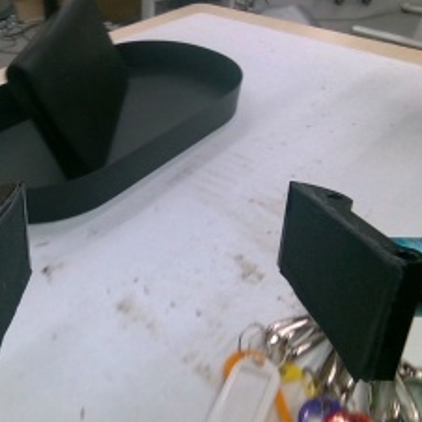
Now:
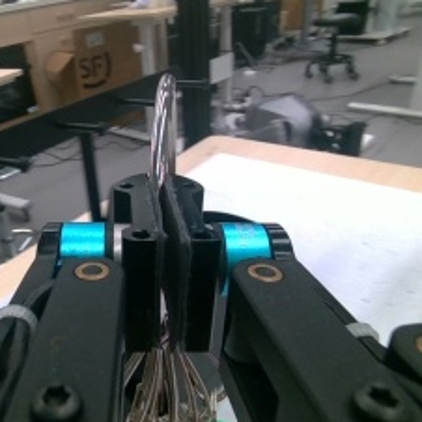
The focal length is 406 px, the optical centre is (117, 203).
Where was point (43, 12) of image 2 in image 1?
out of view
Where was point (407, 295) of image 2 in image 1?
[351, 125]
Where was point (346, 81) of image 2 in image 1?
[357, 4]
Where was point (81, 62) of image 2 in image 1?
out of view
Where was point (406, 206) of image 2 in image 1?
[374, 65]
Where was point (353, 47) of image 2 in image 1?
out of view
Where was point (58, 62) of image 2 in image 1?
out of view
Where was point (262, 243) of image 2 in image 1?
on the gripper
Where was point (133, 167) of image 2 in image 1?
hidden
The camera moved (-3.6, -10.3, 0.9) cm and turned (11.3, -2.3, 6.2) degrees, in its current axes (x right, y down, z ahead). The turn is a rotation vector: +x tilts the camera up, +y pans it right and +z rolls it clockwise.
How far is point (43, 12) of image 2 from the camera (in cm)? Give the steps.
Same point in image 1: out of view, so can't triangulate
Depth by eye ≈ 252.4 cm
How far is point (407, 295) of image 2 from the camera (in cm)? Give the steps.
Same point in image 1: (351, 125)
Lens distortion: small
With the camera's turn undone = (351, 125) rotated by (-11.3, 2.3, -6.2) degrees = (362, 179)
Shift in y = 179 - 295 = -116 px
Pixels from centre = 179 - 203 = -24 px
Depth = (focal length · move down - pixels from centre · move ahead) / shift = (406 · (-10.3) - (-24) · 0.9) / (-116) = (-4181.8 - (-21.6)) / (-116) = -4160.2 / (-116) = 35.9 cm
